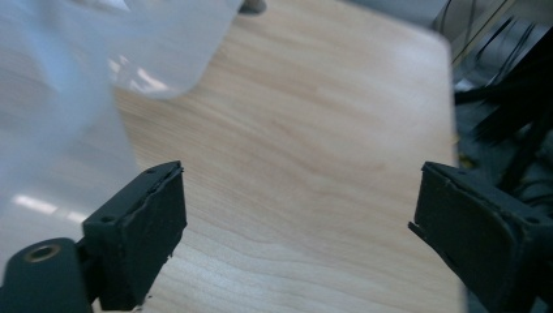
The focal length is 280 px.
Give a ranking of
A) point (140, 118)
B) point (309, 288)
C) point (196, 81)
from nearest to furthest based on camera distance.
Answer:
point (309, 288) → point (140, 118) → point (196, 81)

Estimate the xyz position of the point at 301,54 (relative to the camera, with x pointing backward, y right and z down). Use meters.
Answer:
(-0.282, 0.026, -0.102)

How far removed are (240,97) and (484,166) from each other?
1122mm

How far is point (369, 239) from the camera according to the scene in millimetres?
186

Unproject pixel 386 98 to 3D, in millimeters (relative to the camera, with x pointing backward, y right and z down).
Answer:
(-266, 104, -54)

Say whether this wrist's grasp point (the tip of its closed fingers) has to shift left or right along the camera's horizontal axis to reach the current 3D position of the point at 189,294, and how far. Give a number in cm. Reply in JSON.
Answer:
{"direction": "left", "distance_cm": 5.6}

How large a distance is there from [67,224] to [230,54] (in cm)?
18.7

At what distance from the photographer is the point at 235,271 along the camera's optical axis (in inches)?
6.41

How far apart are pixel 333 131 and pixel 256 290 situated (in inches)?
5.30

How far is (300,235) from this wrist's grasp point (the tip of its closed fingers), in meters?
0.08

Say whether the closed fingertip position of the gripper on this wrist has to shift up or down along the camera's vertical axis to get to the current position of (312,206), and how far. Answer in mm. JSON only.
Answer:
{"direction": "down", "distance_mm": 28}

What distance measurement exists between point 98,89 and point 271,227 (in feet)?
0.56

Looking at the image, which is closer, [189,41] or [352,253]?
[352,253]

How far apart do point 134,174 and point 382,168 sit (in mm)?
179

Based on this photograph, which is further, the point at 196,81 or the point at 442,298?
the point at 196,81

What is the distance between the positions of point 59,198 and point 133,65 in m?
0.12

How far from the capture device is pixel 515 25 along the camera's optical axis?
1233 millimetres

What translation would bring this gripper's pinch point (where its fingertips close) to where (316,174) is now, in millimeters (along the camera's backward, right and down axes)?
(-95, 21, 7)

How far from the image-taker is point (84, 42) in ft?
0.80

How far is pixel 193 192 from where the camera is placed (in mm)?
185

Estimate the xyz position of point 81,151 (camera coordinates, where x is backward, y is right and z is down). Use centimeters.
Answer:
(-19.0, -13.1, -0.3)

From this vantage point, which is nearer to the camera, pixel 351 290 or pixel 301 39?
pixel 351 290

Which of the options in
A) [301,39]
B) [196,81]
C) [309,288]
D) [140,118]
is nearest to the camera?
[309,288]

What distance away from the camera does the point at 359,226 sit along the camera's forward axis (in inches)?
7.49

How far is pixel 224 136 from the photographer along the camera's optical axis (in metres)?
0.21

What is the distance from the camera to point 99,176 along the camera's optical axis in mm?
182

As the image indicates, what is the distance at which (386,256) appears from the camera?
0.18 meters
